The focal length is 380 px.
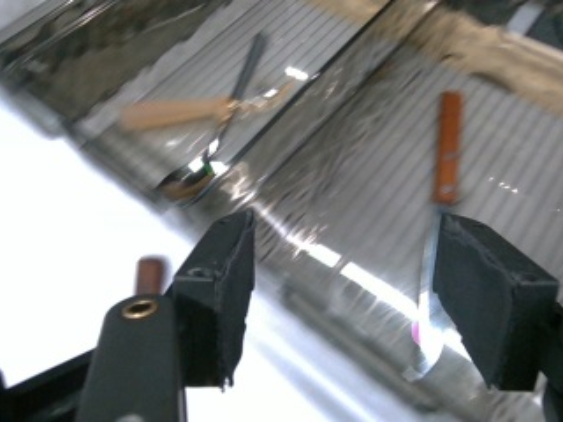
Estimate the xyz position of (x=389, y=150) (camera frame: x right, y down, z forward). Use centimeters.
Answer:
(7.8, -4.4, 27.2)

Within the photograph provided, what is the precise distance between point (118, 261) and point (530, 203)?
273 mm

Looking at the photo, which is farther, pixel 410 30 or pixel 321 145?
pixel 321 145

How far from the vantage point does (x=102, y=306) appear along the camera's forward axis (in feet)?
0.786

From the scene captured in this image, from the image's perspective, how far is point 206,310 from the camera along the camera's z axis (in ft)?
0.231

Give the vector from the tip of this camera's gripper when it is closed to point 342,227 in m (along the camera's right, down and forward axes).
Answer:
(0.023, 0.004, 0.136)

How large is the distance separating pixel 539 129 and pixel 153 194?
0.932 feet

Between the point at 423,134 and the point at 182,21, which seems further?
the point at 182,21

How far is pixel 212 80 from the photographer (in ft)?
1.052

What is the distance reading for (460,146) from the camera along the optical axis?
26.8 cm

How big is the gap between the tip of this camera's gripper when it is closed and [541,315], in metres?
0.057

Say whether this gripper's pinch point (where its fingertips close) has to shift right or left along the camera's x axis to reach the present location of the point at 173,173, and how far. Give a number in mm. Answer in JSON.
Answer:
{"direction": "left", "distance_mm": 93}

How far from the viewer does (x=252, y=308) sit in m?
0.231

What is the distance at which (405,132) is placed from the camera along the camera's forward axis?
278mm

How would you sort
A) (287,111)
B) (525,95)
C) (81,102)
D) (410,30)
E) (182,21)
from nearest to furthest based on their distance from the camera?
(287,111), (410,30), (525,95), (81,102), (182,21)

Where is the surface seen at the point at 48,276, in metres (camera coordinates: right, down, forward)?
(-0.148, 0.042, 0.252)

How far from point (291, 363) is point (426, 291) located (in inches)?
3.55

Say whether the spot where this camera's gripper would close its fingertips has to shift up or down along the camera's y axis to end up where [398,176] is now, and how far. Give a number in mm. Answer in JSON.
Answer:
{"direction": "up", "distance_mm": 30}

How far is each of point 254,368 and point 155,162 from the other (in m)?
0.162

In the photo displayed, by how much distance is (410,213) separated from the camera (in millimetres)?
248

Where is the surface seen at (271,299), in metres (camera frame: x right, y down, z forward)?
(-0.005, 0.053, 0.231)

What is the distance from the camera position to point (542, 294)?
2.52 inches

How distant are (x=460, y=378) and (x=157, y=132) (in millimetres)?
263

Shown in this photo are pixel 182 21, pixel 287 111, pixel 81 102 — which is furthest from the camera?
pixel 182 21

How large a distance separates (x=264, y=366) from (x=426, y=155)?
0.178 m

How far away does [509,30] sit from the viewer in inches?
10.75

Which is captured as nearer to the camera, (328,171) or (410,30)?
(410,30)
